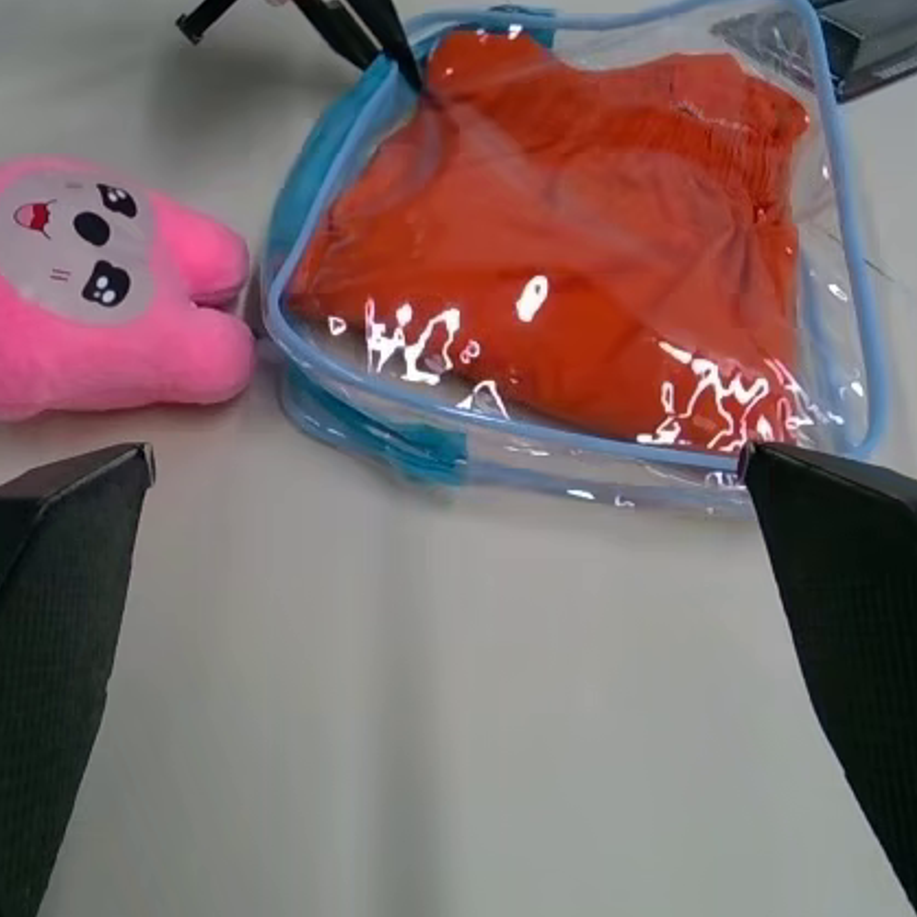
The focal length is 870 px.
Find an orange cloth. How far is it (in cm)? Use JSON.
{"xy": [596, 217], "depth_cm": 29.1}
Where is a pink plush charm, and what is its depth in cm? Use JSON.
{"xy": [75, 279], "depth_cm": 22.6}
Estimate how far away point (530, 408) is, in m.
0.262
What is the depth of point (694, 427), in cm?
25.0
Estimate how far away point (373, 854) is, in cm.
19.0
